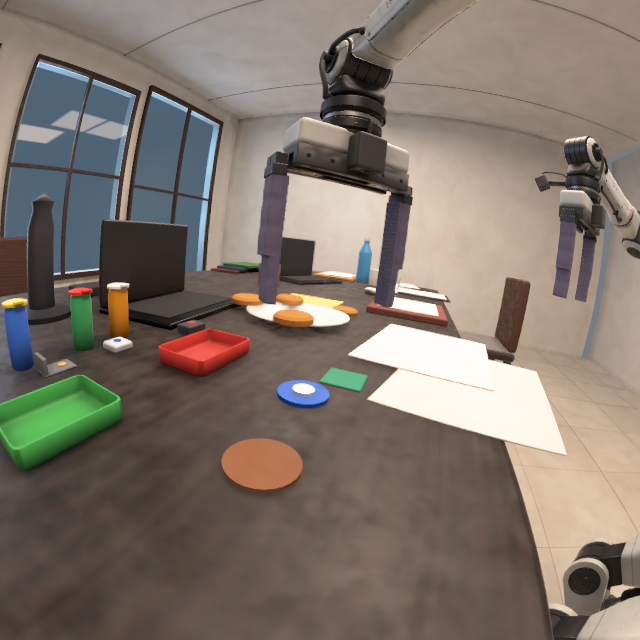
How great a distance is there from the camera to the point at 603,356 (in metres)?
3.173

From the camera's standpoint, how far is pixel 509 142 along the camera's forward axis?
3.346m

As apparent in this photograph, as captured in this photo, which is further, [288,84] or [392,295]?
[288,84]

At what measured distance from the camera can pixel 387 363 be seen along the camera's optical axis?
1.701 ft

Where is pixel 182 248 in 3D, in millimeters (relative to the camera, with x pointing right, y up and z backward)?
(-419, 218, -870)

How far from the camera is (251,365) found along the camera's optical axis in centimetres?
45.9

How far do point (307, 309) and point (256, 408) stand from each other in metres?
0.540

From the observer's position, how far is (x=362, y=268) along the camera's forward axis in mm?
1862

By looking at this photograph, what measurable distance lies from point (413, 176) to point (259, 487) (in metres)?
4.491

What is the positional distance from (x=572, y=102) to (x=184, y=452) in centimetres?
429.5

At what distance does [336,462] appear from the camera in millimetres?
262

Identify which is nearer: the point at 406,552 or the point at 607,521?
the point at 406,552

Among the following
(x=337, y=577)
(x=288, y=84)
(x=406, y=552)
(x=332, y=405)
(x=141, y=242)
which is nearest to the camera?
(x=337, y=577)

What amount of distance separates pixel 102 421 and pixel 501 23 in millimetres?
3265

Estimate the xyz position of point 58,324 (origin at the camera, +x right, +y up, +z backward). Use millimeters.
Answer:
(-548, -9, -491)

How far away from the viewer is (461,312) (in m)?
4.063

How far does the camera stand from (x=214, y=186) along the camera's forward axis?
4518mm

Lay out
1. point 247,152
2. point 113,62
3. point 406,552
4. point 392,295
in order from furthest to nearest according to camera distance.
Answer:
point 247,152 → point 113,62 → point 392,295 → point 406,552

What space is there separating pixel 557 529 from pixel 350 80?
5.298 feet

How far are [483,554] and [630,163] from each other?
17.696 ft

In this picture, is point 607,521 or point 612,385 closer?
point 607,521

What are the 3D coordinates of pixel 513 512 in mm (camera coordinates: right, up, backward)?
(164, -163, -192)

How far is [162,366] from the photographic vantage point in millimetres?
406
